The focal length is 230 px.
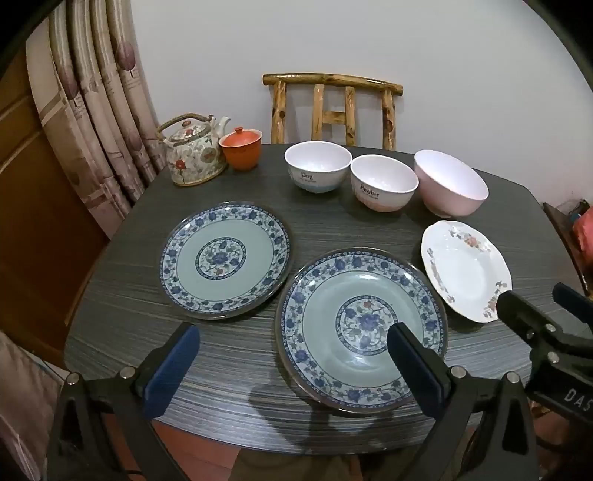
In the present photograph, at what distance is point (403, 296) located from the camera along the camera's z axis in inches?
10.00

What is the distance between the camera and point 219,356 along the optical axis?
0.227 meters

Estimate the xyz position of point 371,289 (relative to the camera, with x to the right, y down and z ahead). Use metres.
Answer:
(0.097, 0.042, 0.265)

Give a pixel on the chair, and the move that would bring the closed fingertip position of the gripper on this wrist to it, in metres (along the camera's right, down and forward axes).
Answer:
[331, 107], offset (0.122, -0.496, 0.467)

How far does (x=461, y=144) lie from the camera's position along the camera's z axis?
22.39 inches

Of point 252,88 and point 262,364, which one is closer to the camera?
point 262,364

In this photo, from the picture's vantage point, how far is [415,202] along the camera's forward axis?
37.7 centimetres

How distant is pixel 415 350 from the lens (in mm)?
77

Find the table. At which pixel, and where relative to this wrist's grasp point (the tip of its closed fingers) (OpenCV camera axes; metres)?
(333, 221), offset (0.064, -0.086, 0.217)

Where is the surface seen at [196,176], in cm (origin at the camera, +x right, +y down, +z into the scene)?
(-19.8, -16.2, 41.8)

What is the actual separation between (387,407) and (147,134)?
1050mm

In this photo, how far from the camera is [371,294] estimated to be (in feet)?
0.855

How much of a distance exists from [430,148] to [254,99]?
2.054ft

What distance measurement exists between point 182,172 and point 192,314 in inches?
12.28

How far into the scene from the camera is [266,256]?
299 mm

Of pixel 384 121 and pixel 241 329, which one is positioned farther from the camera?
pixel 384 121

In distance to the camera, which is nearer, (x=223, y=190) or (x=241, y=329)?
(x=241, y=329)

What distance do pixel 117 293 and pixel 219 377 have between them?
0.219 metres

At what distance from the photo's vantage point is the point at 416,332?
0.225m
